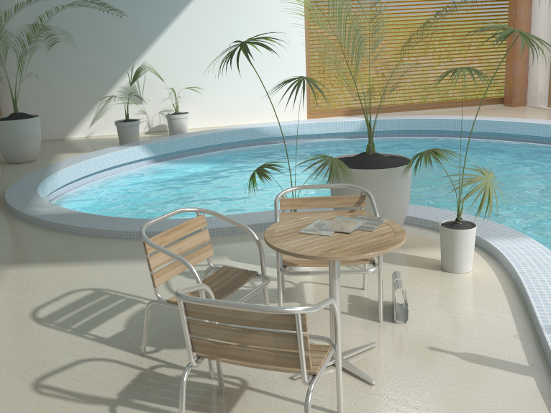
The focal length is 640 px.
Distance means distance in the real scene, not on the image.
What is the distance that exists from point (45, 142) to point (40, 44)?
1661mm

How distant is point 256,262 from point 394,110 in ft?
27.3

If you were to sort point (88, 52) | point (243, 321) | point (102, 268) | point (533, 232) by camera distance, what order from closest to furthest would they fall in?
point (243, 321) < point (102, 268) < point (533, 232) < point (88, 52)

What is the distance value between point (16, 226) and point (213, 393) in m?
3.68

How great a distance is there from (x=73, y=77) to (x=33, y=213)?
17.3 feet

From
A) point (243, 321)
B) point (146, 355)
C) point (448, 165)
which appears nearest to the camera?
point (243, 321)

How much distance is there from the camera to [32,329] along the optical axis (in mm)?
3888

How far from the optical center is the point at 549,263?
4427mm

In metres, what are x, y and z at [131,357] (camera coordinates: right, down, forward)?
(-0.80, 0.83, 3.51)

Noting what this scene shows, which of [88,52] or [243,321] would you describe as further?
[88,52]

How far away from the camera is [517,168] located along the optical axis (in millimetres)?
8663

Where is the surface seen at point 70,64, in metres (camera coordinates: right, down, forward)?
(-3.50, -2.43, 10.72)

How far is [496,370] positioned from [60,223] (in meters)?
4.03

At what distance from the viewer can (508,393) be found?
3081 mm

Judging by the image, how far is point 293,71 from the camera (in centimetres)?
1163

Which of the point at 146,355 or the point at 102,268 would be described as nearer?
the point at 146,355

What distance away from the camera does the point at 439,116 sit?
11134 mm

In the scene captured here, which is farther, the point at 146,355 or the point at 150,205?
the point at 150,205

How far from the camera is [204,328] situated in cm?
259

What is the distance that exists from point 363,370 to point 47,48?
914 cm

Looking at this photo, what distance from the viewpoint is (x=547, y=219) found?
21.3ft

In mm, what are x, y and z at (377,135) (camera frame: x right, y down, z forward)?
(1798, -1256, 11360)

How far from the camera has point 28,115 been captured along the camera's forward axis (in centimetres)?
909
